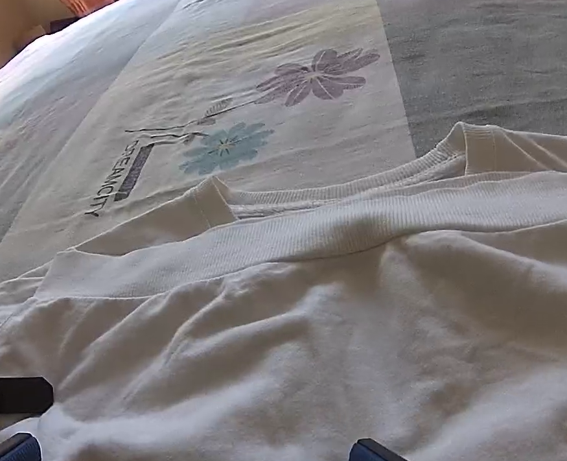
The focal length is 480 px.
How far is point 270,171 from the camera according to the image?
312mm

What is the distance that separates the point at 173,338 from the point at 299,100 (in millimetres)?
227

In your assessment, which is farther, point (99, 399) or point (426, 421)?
point (99, 399)

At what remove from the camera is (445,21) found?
0.406 metres

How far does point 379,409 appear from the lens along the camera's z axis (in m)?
0.166

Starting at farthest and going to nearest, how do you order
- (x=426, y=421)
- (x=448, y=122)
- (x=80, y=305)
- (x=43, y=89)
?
(x=43, y=89), (x=448, y=122), (x=80, y=305), (x=426, y=421)

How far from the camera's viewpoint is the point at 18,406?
191 mm

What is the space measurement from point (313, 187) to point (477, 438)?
6.83 inches

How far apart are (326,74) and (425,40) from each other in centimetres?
9.4

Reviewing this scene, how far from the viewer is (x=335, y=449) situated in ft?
0.515

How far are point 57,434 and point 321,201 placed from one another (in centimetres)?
18.0

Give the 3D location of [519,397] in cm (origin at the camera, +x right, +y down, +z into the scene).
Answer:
(8.8, 5.4, 15.4)

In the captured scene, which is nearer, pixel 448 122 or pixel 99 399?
pixel 99 399

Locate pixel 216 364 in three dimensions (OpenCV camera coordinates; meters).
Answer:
(-0.028, 0.056, 0.197)

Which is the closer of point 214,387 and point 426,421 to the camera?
point 426,421

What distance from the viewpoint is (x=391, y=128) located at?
0.305m

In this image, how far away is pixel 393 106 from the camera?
323mm

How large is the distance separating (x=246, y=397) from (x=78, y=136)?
411 millimetres

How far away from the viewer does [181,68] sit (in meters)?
0.526

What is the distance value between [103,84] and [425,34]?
421 mm

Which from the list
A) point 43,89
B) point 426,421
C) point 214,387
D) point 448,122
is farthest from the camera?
point 43,89

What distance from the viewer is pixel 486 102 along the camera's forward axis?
29.3 cm

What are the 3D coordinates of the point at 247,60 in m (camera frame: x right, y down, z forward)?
(-0.030, -0.174, 0.475)
